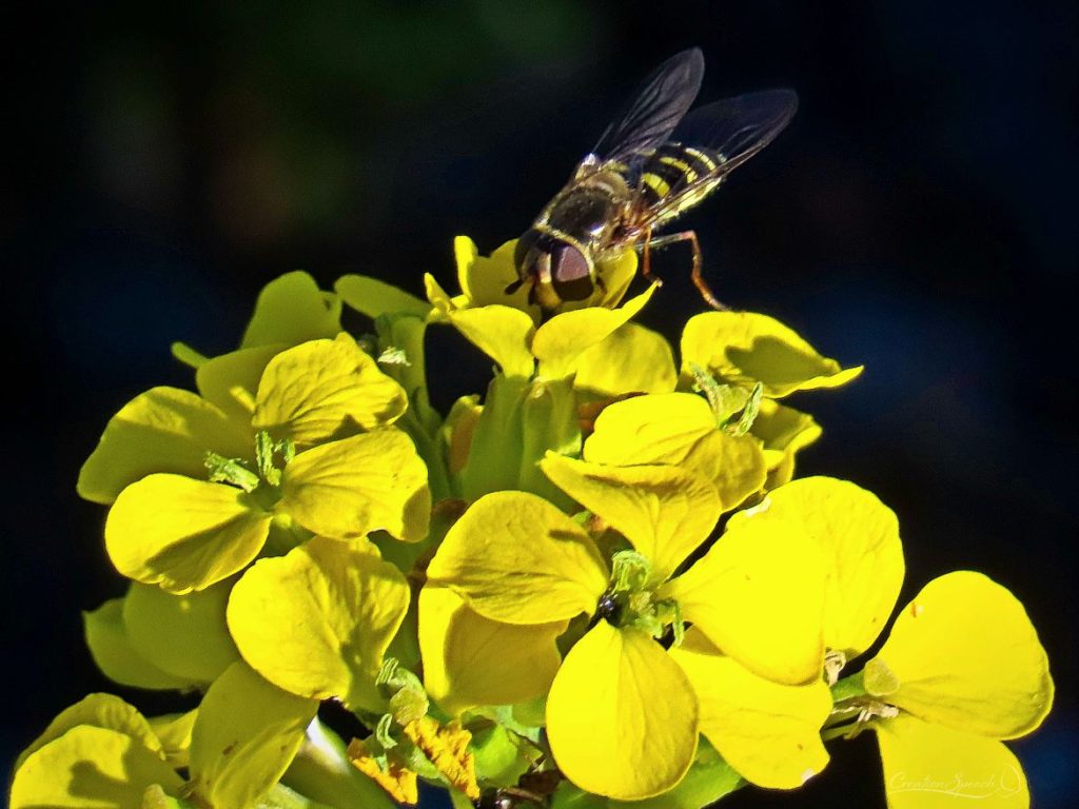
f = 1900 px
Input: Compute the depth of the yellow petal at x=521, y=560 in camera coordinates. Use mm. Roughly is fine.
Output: 45 mm
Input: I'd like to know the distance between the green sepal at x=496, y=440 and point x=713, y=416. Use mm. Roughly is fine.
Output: 6 mm
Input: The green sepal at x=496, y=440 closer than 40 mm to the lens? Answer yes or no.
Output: no
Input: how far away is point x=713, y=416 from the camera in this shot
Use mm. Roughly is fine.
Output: 50 mm
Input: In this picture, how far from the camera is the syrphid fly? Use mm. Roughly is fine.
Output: 61 mm
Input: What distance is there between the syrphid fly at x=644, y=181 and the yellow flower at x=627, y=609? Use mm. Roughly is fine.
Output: 19 mm
